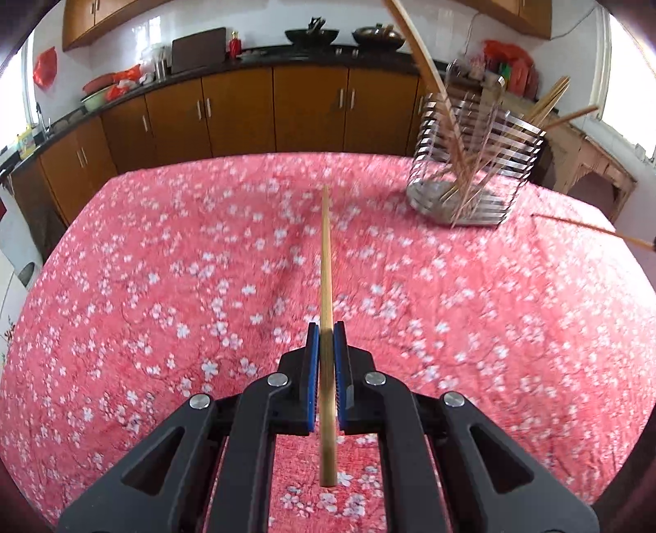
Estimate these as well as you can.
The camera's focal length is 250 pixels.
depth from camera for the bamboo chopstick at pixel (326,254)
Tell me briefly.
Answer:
Roughly 0.16 meters.
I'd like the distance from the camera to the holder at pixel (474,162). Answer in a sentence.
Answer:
The depth is 0.20 meters.
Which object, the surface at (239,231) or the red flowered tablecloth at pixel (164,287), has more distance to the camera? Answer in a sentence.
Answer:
The surface at (239,231) is deeper.
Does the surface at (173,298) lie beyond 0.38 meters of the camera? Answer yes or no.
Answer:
No
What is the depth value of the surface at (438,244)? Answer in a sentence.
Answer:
It's 0.22 meters away.
